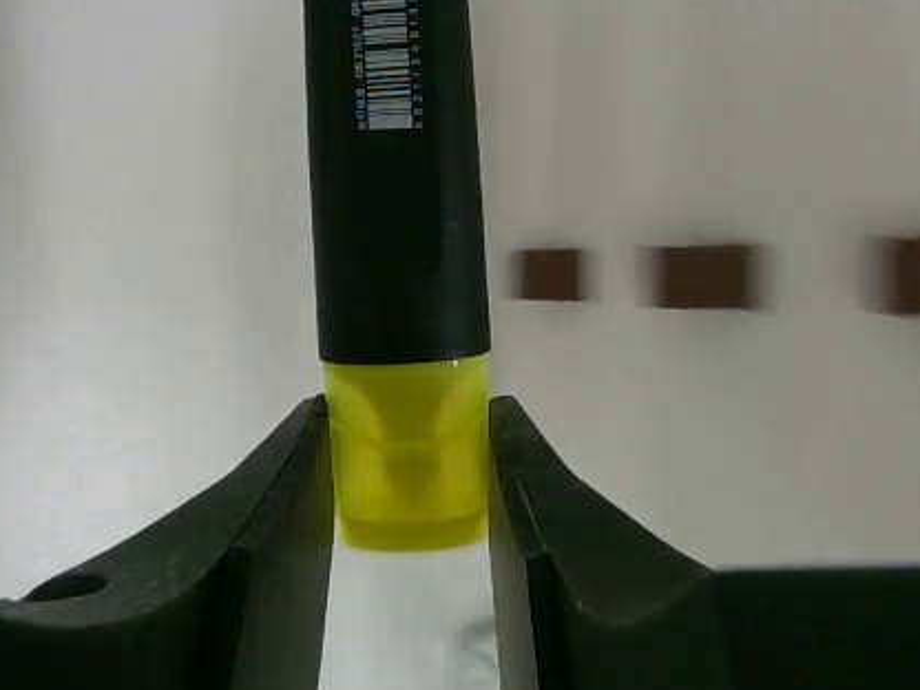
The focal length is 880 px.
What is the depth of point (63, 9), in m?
0.274
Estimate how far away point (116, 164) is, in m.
0.285
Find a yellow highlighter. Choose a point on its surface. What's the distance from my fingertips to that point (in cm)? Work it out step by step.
Where the fingertips would meet: pixel (413, 416), depth ≈ 14.9 cm
Yellow highlighter: pixel (392, 136), depth ≈ 12.8 cm
Ahead = object depth - fingertip depth = 12.8 - 14.9 = -2.1 cm
Right of the fingertips ≈ -0.2 cm
Down from the fingertips ≈ -4.4 cm
Distance = sqrt(ahead^2 + right^2 + down^2) = sqrt((-2.1)^2 + (-0.2)^2 + (-4.4)^2) = 4.9 cm
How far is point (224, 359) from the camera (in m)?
0.307
